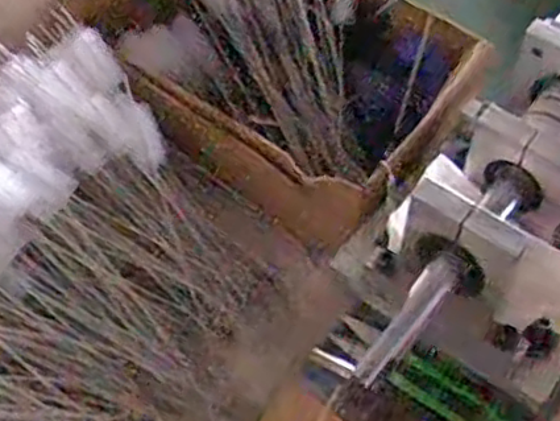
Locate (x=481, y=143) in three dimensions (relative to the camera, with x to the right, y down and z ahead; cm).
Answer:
(11.2, -3.7, 45.4)

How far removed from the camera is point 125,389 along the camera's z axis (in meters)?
0.50

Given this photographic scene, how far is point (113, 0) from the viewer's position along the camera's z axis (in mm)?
643

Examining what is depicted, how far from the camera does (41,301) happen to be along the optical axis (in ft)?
1.59

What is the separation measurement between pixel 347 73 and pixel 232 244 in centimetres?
16.8

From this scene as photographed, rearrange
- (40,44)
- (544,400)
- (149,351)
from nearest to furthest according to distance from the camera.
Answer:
(544,400) < (149,351) < (40,44)

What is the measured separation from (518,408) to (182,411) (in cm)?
20.0

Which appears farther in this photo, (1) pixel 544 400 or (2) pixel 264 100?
(2) pixel 264 100

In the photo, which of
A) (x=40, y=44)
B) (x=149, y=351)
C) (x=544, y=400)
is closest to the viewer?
(x=544, y=400)

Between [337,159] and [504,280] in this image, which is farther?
[337,159]

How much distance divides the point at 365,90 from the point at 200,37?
0.14 meters

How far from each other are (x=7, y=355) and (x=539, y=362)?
0.29 m

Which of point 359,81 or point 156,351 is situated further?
point 359,81

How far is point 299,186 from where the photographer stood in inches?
21.50

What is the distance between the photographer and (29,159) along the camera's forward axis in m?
0.49

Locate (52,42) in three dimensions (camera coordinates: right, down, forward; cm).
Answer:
(-15.9, -11.7, 58.7)

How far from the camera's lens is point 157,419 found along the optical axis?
1.660ft

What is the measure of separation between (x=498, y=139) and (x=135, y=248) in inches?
9.16

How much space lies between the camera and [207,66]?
0.65 m

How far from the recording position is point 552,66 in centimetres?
48.6

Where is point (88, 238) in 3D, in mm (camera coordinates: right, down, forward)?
(-115, 16, 509)

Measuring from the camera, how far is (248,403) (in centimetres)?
53.0

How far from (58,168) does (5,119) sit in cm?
4.1
